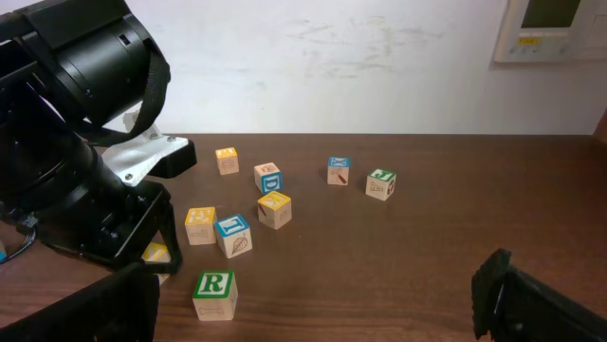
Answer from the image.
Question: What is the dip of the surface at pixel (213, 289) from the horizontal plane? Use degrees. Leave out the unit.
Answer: 1

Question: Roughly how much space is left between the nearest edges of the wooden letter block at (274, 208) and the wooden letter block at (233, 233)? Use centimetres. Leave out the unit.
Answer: 3

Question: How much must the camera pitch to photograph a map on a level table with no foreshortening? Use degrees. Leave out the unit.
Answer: 60

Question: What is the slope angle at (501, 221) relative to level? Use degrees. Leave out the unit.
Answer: 0

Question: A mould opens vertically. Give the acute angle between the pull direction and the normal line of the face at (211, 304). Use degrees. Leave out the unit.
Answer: 90

